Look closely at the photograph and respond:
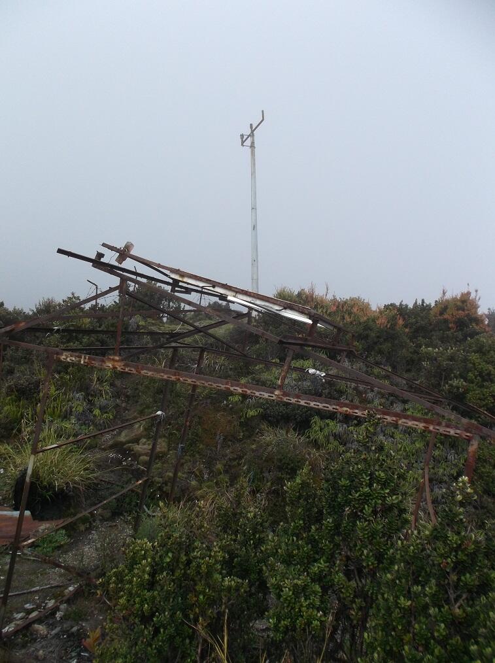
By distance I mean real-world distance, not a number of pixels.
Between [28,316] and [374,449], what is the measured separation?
1089 centimetres

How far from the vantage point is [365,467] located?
2645 mm

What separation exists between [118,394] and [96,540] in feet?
13.1

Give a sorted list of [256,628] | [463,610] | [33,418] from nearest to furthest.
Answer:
[463,610], [256,628], [33,418]

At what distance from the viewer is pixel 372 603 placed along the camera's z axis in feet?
8.09

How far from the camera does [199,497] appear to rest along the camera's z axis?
621 centimetres

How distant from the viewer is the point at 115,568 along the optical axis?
9.23 ft

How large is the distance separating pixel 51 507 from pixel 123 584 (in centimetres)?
389

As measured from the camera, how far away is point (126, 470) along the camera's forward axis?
6.91 meters

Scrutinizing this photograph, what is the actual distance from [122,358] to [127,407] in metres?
5.44

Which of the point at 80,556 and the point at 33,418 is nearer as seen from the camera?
the point at 80,556

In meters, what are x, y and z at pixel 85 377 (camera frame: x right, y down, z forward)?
(-3.66, 1.04, 8.88)

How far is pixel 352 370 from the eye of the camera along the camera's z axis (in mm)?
3312

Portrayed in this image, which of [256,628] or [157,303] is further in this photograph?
[157,303]

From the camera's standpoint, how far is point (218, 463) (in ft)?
22.6

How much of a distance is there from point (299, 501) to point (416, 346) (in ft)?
24.7

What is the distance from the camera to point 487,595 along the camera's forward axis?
6.55ft

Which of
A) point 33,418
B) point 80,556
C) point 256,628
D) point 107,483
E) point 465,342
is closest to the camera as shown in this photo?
point 256,628

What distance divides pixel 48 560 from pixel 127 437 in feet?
12.7

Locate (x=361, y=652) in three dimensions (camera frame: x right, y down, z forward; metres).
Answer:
(0.72, 2.04, 2.49)

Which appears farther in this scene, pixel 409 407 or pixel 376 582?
pixel 409 407

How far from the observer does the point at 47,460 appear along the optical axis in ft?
20.0

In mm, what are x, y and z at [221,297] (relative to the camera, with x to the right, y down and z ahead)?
(-245, -321, 3682)
